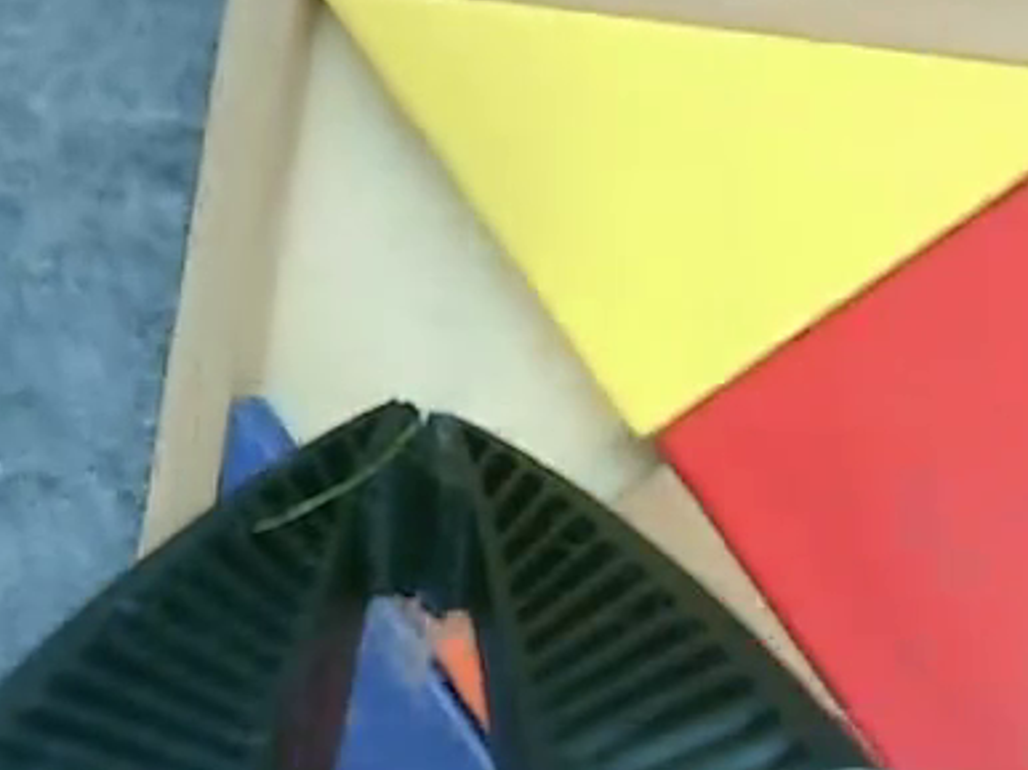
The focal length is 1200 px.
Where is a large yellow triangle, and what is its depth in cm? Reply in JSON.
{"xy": [709, 171], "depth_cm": 14.0}
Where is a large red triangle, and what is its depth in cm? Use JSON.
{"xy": [922, 480], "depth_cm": 13.5}
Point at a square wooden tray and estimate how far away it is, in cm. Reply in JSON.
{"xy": [227, 150], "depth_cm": 15.1}
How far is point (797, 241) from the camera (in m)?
0.138
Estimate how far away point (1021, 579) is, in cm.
13.3
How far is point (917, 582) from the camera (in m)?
0.134
